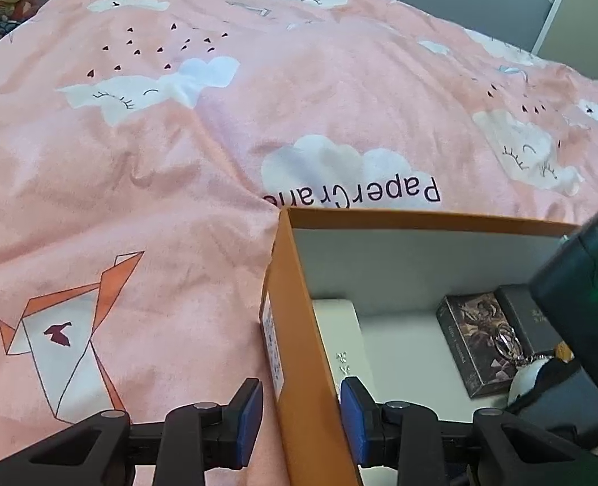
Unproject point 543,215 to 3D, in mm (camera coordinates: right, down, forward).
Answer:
(272, -37, 414)

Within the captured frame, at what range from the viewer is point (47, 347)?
0.227 m

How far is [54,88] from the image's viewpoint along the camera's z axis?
426 mm

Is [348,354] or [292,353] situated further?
[348,354]

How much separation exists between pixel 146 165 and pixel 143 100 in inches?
4.50

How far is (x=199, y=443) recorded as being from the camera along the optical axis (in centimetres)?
8.0

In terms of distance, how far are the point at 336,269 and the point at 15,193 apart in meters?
0.250

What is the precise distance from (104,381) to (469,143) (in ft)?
1.342

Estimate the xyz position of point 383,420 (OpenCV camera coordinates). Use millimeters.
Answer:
(23, 47, 104)

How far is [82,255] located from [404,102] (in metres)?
0.344

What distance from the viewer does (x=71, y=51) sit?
0.513 metres

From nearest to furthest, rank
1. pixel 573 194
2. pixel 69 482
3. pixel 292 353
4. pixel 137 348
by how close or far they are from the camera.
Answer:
pixel 69 482
pixel 292 353
pixel 137 348
pixel 573 194

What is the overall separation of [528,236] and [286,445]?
249 mm

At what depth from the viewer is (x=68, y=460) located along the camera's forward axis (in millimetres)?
72

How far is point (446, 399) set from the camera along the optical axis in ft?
0.976

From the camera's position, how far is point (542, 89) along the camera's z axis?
780 millimetres

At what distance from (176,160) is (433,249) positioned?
0.227 metres

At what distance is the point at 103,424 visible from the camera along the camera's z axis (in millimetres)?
83

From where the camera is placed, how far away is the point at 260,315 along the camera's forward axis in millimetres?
293

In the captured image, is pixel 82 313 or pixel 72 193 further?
pixel 72 193

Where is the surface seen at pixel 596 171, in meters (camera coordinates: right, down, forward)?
(0.532, -0.145, 0.615)

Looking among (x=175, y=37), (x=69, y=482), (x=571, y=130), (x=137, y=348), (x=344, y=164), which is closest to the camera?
(x=69, y=482)
